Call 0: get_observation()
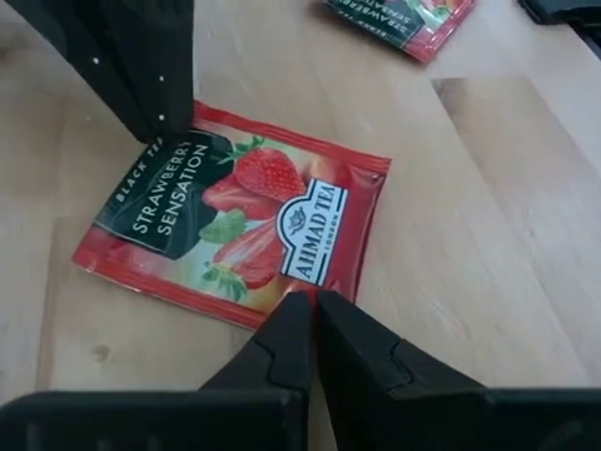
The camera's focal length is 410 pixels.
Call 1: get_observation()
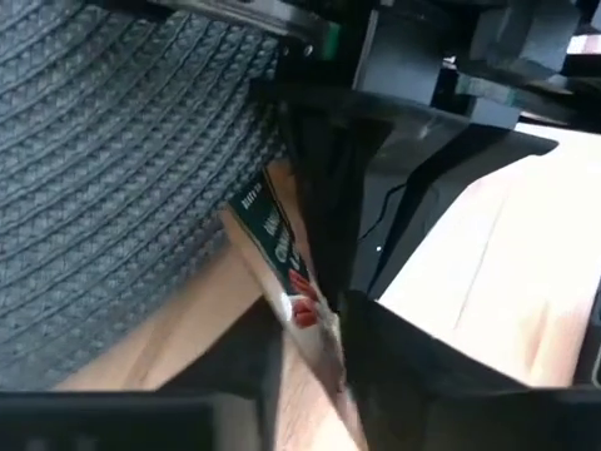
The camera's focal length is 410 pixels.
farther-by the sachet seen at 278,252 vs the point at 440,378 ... 6.4 centimeters
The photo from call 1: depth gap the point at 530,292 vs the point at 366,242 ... 9.4 centimeters
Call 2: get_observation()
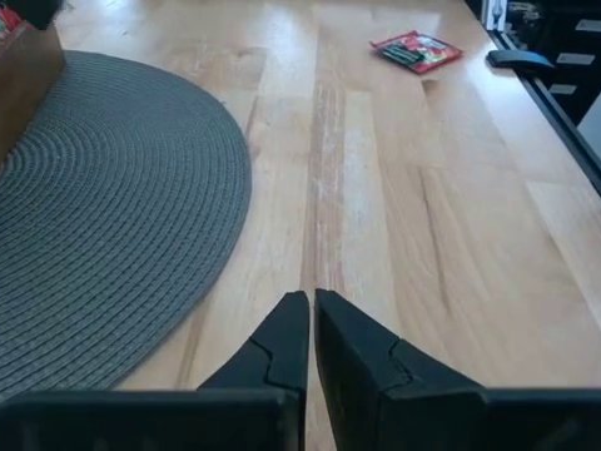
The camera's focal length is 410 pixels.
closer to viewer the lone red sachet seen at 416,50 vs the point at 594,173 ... The point at 594,173
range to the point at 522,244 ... 23.8 centimeters
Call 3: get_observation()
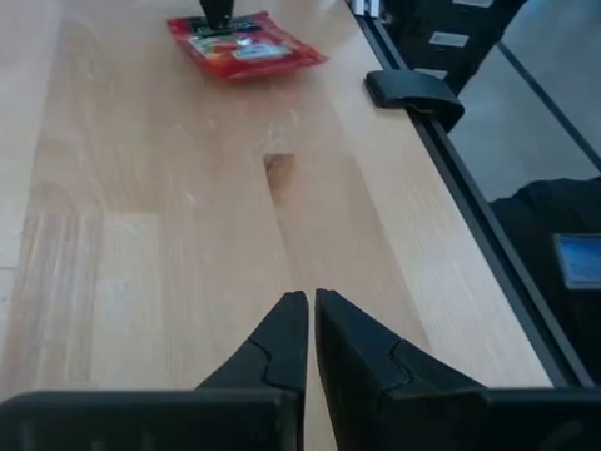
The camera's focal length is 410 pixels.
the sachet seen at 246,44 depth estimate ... 23.1 centimeters
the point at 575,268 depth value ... 41.2 centimeters
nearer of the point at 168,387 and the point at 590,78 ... The point at 168,387
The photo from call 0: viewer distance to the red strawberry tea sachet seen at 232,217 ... 13.4 centimeters
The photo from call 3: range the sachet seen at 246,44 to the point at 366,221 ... 12.8 centimeters
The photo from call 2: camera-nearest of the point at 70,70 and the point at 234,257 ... The point at 234,257
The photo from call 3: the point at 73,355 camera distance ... 12.1 centimeters
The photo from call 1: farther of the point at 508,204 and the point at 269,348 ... The point at 508,204
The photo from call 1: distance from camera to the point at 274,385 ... 8.2 centimeters
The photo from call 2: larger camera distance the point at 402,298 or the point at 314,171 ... The point at 314,171
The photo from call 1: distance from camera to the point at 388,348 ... 7.4 centimeters
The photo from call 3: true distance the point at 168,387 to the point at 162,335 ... 1.7 centimeters
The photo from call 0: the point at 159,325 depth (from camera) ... 11.7 centimeters
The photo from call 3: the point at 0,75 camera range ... 18.4 centimeters
